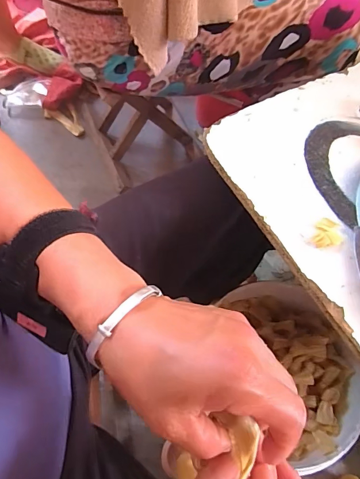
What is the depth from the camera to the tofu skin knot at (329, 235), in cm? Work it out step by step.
Opposite edges: (310, 238), (343, 238)
Actual span parallel to the image plane ≈ 3.1 cm
Apparent span = 343 − 310 = 33 px
Focal length ≈ 360 px
Distance = focal length × actual span / apparent span = 360 × 3.1 / 33 = 33.8 cm
